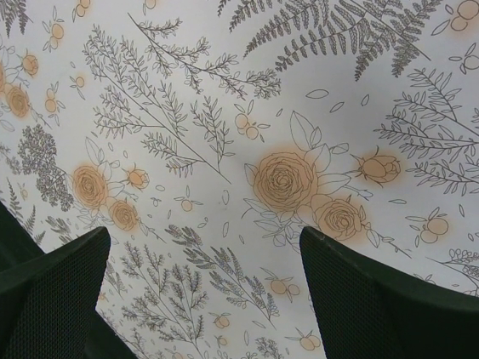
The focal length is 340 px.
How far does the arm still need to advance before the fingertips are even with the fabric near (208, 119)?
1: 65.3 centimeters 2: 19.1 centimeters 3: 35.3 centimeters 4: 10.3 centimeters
4: 10.3 centimeters
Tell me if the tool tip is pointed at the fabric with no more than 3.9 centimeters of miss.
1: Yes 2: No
1: Yes
